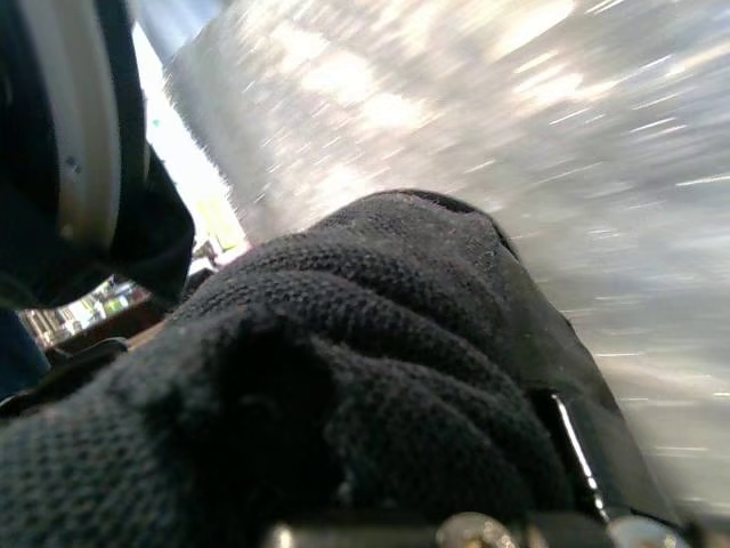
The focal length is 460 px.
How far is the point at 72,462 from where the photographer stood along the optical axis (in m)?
0.056

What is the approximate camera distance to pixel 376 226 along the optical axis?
8.6 cm

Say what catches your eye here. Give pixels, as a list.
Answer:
- cloth (342, 376)

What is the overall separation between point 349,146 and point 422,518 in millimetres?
110

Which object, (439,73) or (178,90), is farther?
(178,90)

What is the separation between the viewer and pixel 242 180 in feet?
0.732

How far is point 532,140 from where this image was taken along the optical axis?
89mm

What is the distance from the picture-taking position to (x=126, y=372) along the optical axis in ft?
0.211

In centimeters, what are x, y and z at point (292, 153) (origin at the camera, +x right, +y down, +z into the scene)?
(-2.8, -4.4, 17.7)

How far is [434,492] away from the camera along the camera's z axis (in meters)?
0.063

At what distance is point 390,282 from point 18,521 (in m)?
0.053

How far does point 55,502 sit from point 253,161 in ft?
0.559

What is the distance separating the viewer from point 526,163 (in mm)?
91

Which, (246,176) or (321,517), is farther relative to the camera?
(246,176)

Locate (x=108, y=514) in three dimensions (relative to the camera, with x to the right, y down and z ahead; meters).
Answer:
(-0.030, 0.029, 0.054)

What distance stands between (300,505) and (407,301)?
3.1cm

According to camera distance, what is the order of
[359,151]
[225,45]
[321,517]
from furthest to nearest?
[225,45], [359,151], [321,517]

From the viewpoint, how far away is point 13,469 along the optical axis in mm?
56
